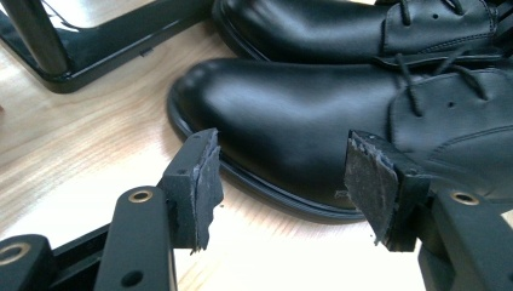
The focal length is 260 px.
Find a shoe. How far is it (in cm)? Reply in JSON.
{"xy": [283, 109], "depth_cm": 16.0}
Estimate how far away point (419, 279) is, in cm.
19.9
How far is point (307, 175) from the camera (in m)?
0.161
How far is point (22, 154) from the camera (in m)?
0.152
